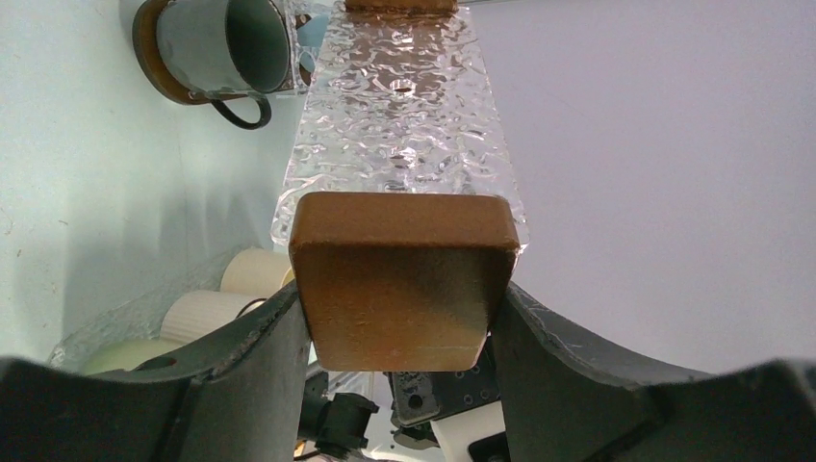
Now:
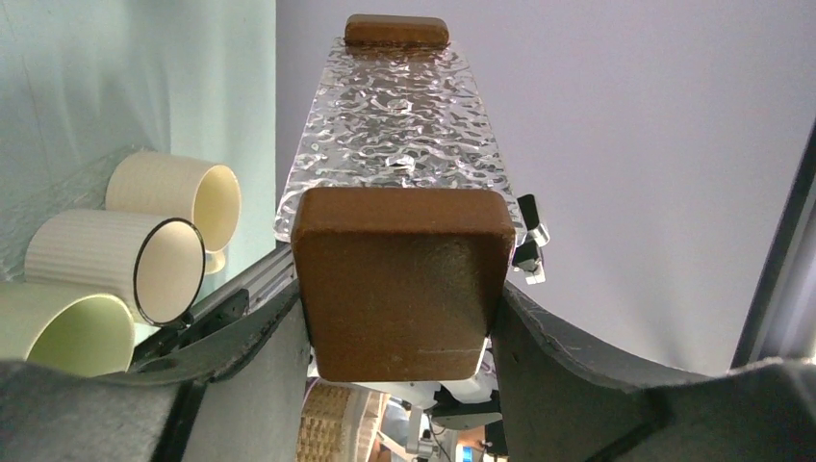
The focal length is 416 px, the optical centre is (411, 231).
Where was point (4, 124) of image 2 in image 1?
[167, 229]
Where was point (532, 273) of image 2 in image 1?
hidden
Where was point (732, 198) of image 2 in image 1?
out of view
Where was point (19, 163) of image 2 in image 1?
[170, 255]
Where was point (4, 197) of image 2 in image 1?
[157, 279]
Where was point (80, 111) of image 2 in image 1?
[213, 219]
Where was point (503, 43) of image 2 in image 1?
[566, 151]
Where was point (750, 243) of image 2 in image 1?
out of view
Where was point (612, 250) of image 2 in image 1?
[708, 355]
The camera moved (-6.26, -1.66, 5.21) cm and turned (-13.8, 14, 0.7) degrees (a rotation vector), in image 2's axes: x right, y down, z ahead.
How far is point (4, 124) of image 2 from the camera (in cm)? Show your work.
In image 1: (167, 229)
Lens distortion: small
With the camera's turn undone = (167, 229) rotated by (13.8, -14, -0.7) degrees = (-10, 119)
Shift in x = -10 − 4 = -14 px
Pixels from centre = -10 − 411 = -421 px
Depth = (focal length × move right − pixels from centre × move ahead) / shift = (416 × (-6.26) − (-421) × 5.21) / (-14) = (-2604.16 − (-2193.41)) / (-14) = -410.75 / (-14) = 29.3 cm
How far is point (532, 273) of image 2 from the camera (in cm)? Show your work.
In image 1: hidden, so can't triangulate
Depth ≈ 36.9 cm
